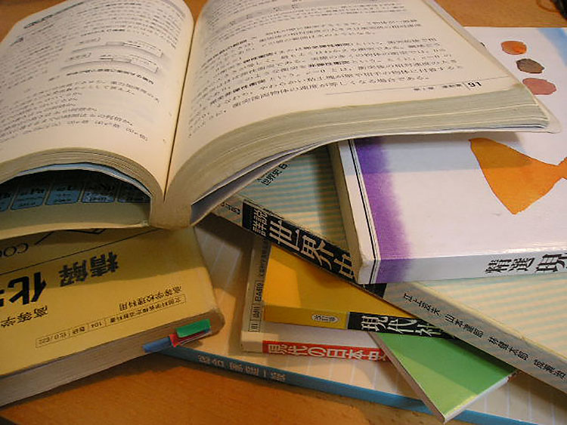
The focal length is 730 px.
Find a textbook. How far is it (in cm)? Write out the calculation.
Position in the image: (326, 300)
Opposite edges: (251, 271), (450, 337)
Size in pixels = sqrt((450 - 251)^2 + (337 - 271)^2) = 210 px
True size: about 12.5 cm
Depth = focal length * true size / size in pixels = 730 * 12.5 / 210 = 43.5 cm
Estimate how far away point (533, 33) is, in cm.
55.1
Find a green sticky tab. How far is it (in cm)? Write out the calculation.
Position in the image: (193, 328)
Opposite edges: (175, 333), (210, 322)
Size in pixels = sqrt((210 - 175)^2 + (333 - 322)^2) = 37 px
True size: about 2.2 cm
Depth = focal length * true size / size in pixels = 730 * 2.2 / 37 = 43.4 cm
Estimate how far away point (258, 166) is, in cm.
39.8
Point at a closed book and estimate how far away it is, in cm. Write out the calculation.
Position in the image: (290, 332)
Opposite edges: (246, 297), (385, 359)
Size in pixels = sqrt((385 - 246)^2 + (359 - 297)^2) = 152 px
True size: about 9.3 cm
Depth = focal length * true size / size in pixels = 730 * 9.3 / 152 = 44.7 cm
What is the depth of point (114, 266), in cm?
45.8
